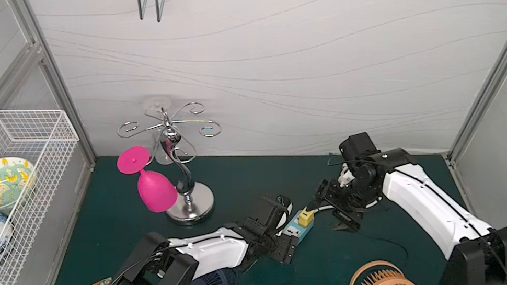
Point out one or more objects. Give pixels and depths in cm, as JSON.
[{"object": "magenta plastic wine glass", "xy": [157, 192], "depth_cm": 92.7}, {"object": "black orange fan cable", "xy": [393, 241], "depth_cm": 103.5}, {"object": "chrome glass holder stand", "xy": [194, 201], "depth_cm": 111.9}]
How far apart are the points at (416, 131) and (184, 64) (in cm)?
74.2
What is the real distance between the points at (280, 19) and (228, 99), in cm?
27.8
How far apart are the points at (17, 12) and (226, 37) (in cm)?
48.1
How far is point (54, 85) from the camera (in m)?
1.030
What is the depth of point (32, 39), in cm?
92.8
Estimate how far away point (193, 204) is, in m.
1.125
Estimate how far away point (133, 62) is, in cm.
101.4
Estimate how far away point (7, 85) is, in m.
0.826
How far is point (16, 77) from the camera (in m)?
0.854
